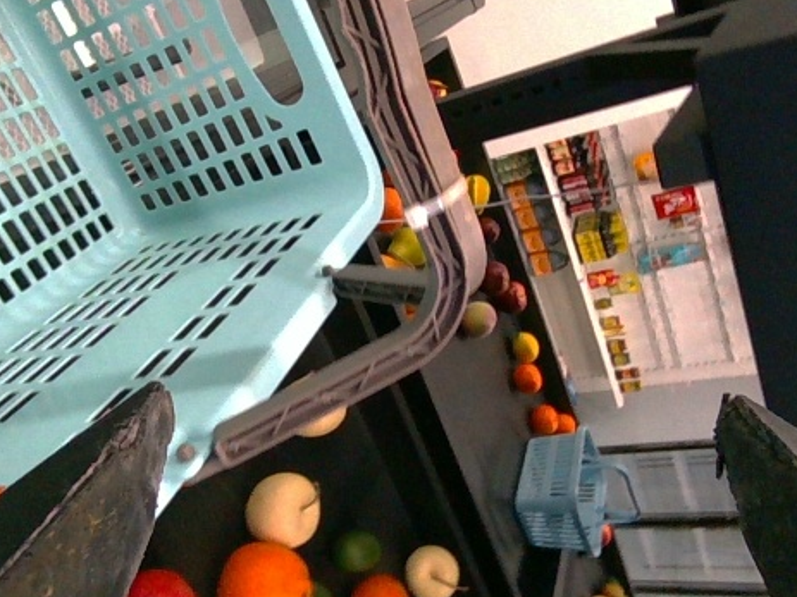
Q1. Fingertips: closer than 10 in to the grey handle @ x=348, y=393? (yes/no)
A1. Yes

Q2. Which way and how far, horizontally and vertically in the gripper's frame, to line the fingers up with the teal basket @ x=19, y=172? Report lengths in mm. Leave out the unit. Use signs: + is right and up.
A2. [-239, -99]

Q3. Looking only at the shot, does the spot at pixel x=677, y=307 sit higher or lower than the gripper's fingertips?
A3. Higher

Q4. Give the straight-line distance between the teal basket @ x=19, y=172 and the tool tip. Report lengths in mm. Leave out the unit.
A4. 420

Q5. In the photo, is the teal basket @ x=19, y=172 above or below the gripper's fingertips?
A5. Above

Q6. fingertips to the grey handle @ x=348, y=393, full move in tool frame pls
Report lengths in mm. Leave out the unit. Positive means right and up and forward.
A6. [-20, -100, 120]

